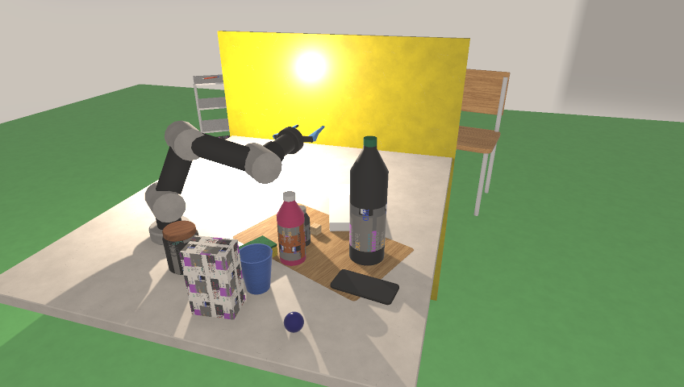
Q1. From where this photo was taken, how far away is the box at (213,276), in m? Round it.
A1. around 0.81 m

Q2. From where this photo was taken, how far away is the bottle at (368,205), in m? Round it.
A2. around 0.95 m

Q3. From where this photo was taken, how far away is the phone at (365,286), in m? Round it.
A3. around 0.94 m

